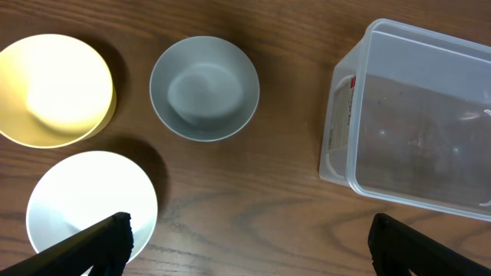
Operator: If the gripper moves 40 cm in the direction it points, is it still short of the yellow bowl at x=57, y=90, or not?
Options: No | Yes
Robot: No
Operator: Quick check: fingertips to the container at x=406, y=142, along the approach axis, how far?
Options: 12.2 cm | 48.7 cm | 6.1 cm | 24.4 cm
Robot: 24.4 cm
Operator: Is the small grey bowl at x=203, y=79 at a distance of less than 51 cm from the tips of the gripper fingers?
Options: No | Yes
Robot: Yes
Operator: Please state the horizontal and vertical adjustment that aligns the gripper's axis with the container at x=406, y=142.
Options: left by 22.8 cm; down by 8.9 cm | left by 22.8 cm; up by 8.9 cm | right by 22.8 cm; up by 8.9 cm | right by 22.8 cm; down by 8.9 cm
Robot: right by 22.8 cm; down by 8.9 cm
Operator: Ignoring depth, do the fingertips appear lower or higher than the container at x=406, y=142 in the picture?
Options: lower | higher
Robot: lower
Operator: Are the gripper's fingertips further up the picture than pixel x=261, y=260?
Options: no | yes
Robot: yes
